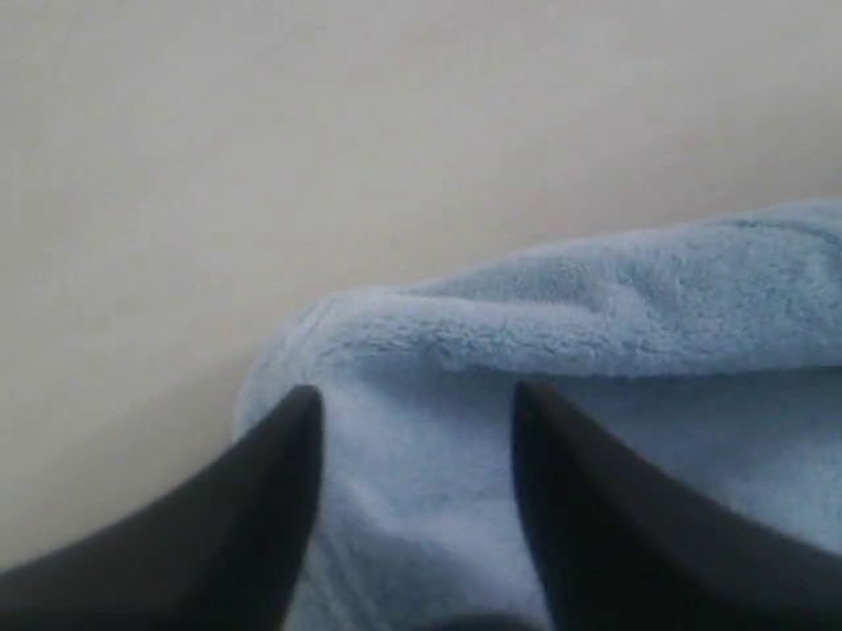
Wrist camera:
Operator: How much lateral travel brings the tool tip in line with the towel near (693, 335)? In inches, please.
Robot: 2.7in to the right
